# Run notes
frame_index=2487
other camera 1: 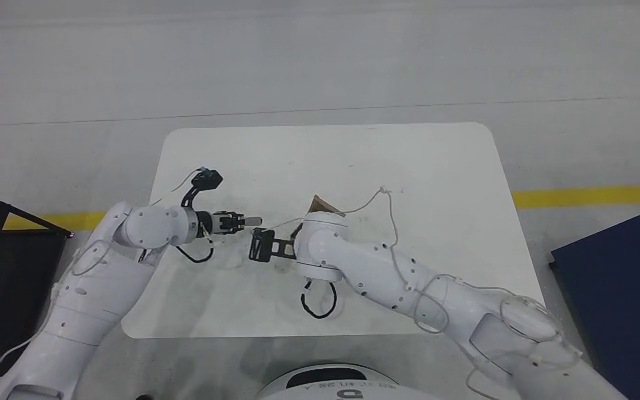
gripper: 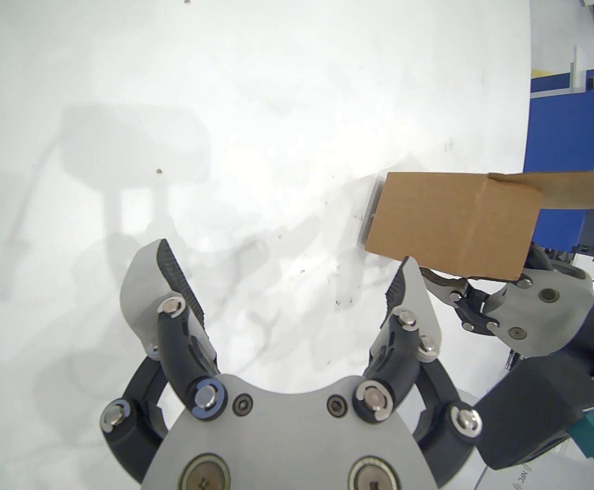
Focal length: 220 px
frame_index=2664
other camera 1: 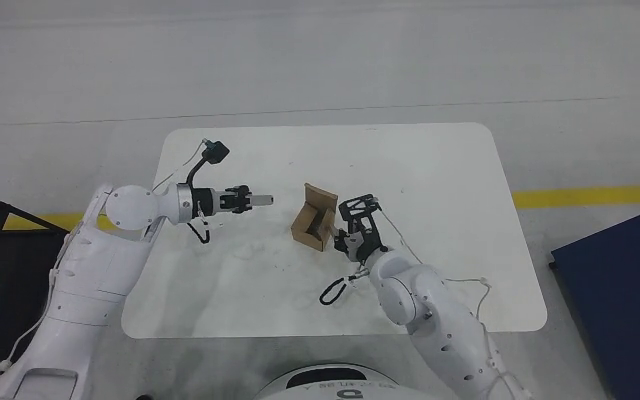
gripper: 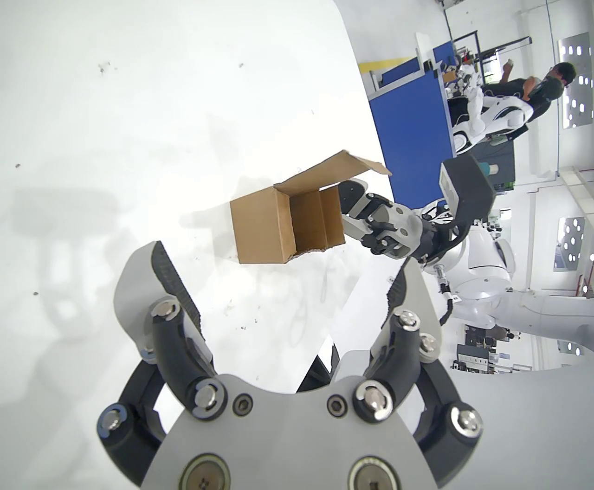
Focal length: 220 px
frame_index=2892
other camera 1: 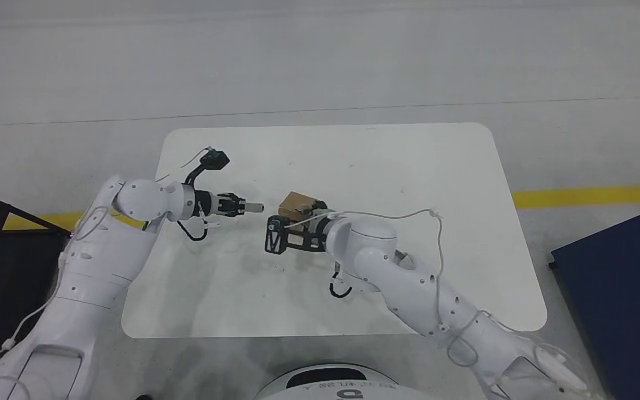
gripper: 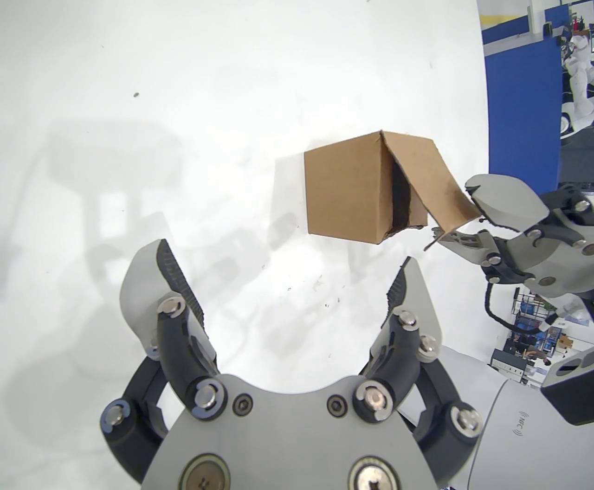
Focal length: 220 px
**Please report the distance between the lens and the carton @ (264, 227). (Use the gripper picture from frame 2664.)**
24.3 cm

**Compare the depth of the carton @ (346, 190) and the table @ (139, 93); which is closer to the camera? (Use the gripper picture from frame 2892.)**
the table

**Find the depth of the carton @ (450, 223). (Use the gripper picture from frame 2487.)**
17.0 cm

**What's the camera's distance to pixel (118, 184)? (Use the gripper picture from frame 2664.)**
19.1 cm

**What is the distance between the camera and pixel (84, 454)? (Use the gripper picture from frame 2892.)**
14.0 cm

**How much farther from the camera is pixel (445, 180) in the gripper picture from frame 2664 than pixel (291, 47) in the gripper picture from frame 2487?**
8.7 cm

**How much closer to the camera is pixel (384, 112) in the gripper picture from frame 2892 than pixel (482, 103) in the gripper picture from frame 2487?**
4.2 cm

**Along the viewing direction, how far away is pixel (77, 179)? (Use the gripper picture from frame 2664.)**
17.0 cm

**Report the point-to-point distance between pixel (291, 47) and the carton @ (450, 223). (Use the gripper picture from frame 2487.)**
17.4 cm

